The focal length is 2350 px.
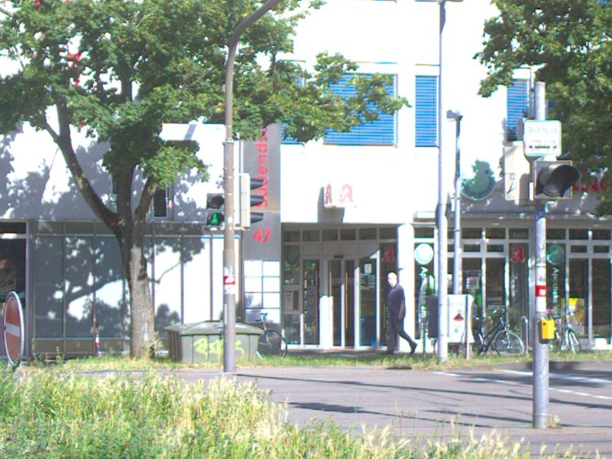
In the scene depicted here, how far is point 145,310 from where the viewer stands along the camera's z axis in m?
50.8

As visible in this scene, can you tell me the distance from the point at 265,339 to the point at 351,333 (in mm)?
10918

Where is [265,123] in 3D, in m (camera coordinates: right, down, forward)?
(-0.74, -1.92, 42.87)

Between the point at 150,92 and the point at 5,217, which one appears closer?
the point at 150,92

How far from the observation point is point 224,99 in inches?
1690

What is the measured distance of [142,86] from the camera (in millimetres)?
51040

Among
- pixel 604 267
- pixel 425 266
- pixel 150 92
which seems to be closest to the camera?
pixel 150 92

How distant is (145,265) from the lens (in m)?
45.7

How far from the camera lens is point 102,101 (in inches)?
1674

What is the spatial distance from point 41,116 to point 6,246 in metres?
7.96

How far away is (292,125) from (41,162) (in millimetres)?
5740

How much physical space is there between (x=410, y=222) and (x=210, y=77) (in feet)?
36.3

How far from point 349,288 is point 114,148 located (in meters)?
7.70

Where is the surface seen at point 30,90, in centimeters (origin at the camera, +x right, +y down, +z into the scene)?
(-519, -260, 4416)

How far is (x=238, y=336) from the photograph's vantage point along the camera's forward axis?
147 ft

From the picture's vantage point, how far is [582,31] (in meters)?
41.8

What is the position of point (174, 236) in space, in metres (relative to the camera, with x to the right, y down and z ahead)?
(-2.86, 0.16, 51.17)

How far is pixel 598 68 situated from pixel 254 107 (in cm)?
640

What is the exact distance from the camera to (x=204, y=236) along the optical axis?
5143 cm

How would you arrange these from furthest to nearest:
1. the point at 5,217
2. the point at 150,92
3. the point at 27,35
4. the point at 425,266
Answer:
the point at 425,266
the point at 5,217
the point at 150,92
the point at 27,35

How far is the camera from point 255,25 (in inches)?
1659

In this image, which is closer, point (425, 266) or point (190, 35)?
point (190, 35)
